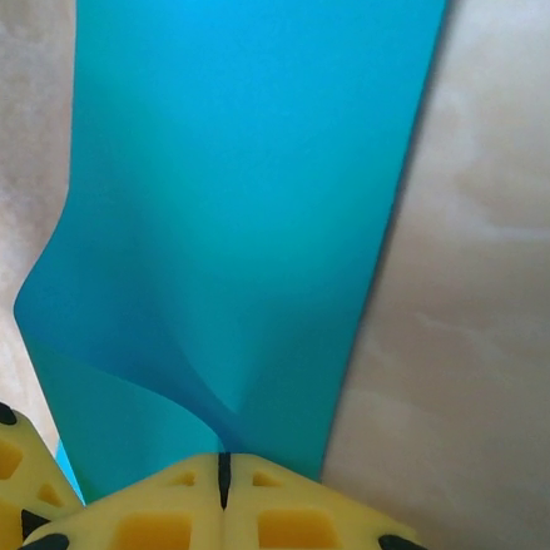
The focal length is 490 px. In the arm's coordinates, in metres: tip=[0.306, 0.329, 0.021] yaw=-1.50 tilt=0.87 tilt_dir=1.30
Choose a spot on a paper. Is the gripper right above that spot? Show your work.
Paper: at (248, 177)
Going straight down, the gripper lands at: (256, 465)
Offset right in the image ~ -0.001 m
Offset up in the image ~ 0.056 m
Image right, in the arm's axes = (cos(yaw), sin(yaw)) = (cos(-1.50), sin(-1.50)) = (0.071, -0.997)
Image up, in the arm's axes = (-sin(yaw), cos(yaw)) = (0.997, 0.071)
Move = offset right * image right + offset up * image up = -0.001 * (0.071, -0.997) + 0.056 * (0.997, 0.071) = (0.056, 0.005) m
Target = tip + move = (0.306, 0.329) + (0.056, 0.005) = (0.362, 0.334) m
Distance to move = sqrt(0.056**2 + 0.005**2) = 0.056 m
Lined up (within 0.02 m)? 0.056 >= 0.02, so no
